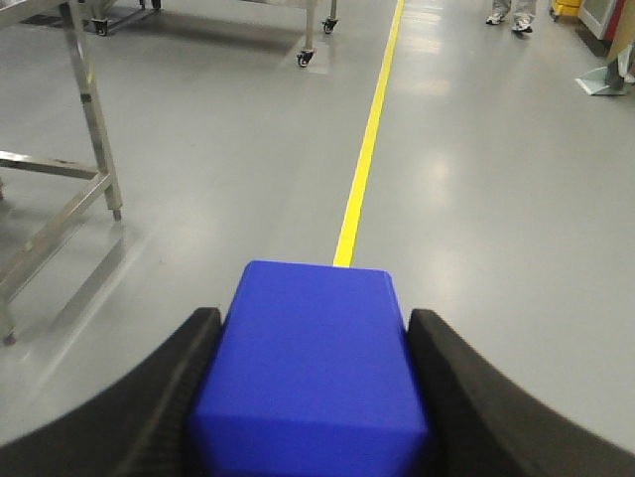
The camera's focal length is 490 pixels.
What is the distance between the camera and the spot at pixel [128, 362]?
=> 1.28 m
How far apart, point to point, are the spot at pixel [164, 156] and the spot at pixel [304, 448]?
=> 2.14 m
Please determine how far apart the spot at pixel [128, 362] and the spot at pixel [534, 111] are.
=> 2.42 m
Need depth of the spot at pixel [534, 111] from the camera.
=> 2.73 m
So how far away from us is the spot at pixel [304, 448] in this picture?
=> 0.09 m
